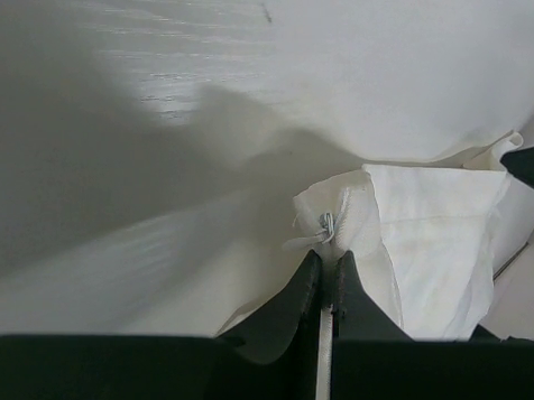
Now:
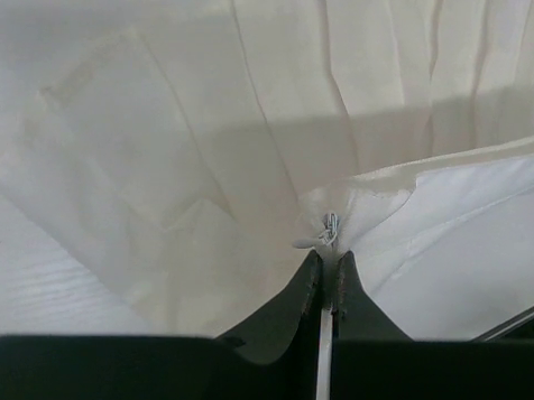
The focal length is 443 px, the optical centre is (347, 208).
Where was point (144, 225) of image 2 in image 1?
out of view
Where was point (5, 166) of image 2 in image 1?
out of view
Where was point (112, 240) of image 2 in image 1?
out of view
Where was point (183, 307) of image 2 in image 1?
out of view
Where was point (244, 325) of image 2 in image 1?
on the gripper
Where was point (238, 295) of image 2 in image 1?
out of view
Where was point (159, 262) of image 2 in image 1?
out of view
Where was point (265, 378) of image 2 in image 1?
on the gripper
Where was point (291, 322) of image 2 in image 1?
on the gripper
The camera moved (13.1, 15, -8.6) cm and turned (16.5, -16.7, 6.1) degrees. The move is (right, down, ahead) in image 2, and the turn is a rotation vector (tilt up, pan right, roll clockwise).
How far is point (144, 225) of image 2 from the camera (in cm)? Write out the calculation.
Match in image 1: out of view, so can't triangulate
Depth by eye ~ 26.9 cm
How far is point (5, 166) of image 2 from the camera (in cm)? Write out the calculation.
Match in image 1: out of view, so can't triangulate
Depth by eye ~ 22.4 cm
